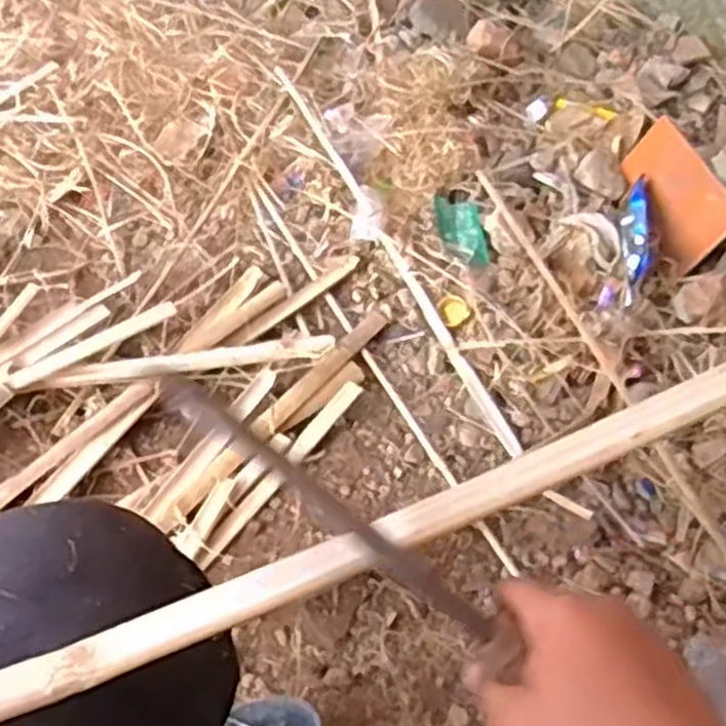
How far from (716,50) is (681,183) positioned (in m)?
0.449

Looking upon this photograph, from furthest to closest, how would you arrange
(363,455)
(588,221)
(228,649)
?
1. (588,221)
2. (363,455)
3. (228,649)

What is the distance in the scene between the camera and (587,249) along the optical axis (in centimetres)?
104.6

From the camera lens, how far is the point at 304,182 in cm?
114.4

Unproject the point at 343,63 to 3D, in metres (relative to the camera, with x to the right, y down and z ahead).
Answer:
(-0.030, -0.462, 1.258)

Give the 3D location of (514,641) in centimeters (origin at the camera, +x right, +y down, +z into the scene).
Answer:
(7.2, 13.2, 37.8)

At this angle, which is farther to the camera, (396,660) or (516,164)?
(516,164)

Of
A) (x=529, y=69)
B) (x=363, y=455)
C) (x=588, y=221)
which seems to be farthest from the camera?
(x=529, y=69)

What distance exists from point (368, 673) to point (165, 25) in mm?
1019

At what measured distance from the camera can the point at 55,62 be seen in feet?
4.135

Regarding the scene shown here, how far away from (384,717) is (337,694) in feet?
0.167

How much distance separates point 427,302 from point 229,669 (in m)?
0.655

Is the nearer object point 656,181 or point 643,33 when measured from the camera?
point 656,181

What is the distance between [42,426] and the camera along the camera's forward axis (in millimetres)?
951

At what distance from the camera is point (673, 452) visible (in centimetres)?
92.6

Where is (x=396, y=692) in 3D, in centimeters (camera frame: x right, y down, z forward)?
(3.4, 32.7, 78.8)

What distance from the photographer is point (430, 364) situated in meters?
1.004

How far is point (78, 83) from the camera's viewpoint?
1.212 m

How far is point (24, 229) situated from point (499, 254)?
2.133 ft

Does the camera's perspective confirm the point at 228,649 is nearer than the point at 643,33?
Yes

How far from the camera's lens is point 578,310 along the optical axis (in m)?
1.020

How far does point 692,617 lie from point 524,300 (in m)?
0.418

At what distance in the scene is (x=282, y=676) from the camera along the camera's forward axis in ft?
2.592
